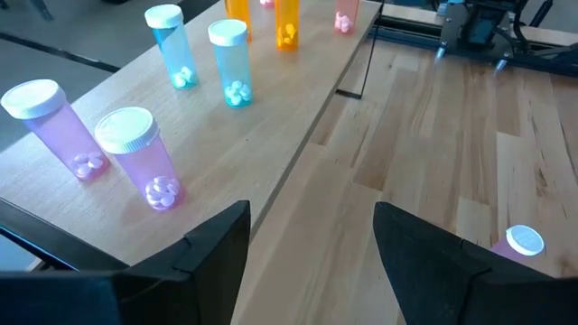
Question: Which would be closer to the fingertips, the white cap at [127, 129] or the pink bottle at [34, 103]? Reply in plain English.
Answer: The white cap, it's closer.

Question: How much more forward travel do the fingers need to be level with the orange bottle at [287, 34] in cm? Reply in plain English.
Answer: Around 21.7 cm to go.

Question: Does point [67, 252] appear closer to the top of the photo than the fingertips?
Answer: No.

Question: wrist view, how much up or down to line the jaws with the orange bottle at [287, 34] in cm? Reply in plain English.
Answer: You need 7.8 cm up.

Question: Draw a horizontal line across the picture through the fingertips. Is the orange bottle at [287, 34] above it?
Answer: Yes.

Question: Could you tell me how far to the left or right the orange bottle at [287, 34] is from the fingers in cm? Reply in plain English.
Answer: Should be 1.4 cm to the left.

